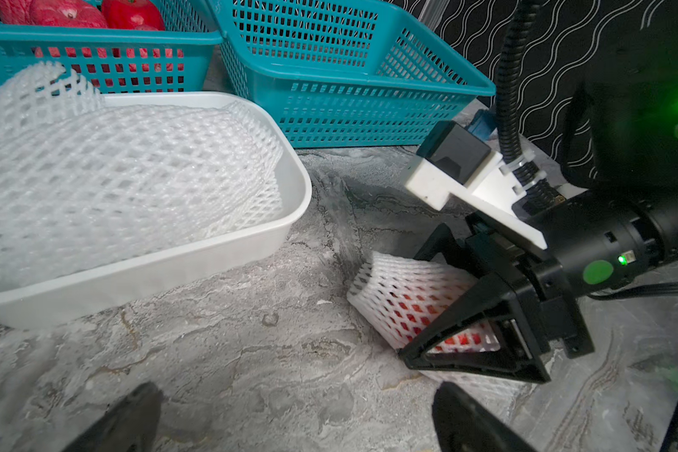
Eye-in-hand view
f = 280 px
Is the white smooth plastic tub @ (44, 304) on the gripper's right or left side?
left
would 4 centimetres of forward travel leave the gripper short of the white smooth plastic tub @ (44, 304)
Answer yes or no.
yes
